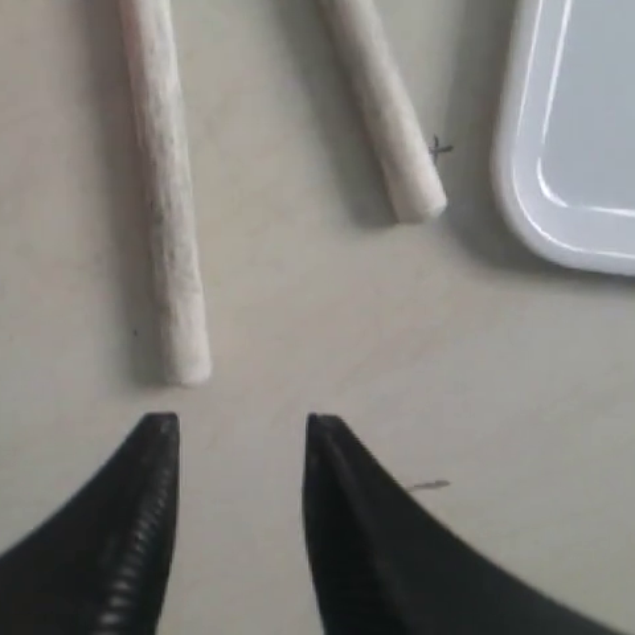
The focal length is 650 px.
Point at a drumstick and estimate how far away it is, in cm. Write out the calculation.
Pixel: (148, 27)
Opposite edges: (146, 194), (191, 189)
Size in the image = sqrt((191 - 146)^2 + (194 - 189)^2) = 45 px
Actual size: about 1.3 cm
Depth = focal length * actual size / size in the image = 650 * 1.3 / 45 = 18.8 cm
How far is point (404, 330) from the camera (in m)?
0.203
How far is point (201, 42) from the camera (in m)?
0.184
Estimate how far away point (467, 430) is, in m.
0.210
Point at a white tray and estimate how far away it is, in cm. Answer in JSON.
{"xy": [581, 152], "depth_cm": 19.7}
